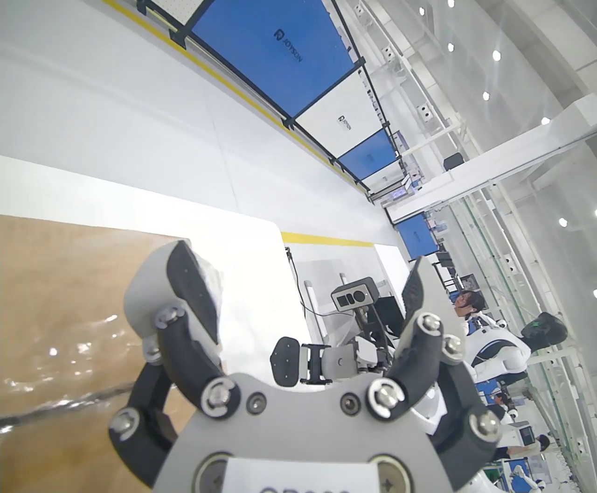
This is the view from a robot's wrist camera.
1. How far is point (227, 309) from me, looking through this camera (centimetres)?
I'd say 42.0 centimetres.
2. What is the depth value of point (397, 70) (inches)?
It's roughly 184.4 inches from the lens.
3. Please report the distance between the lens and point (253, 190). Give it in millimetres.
Roughly 1778 millimetres from the viewpoint.
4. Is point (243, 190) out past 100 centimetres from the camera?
Yes.
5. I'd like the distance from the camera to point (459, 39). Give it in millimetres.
4275 millimetres.
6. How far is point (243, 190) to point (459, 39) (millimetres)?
Looks like 6059 millimetres.
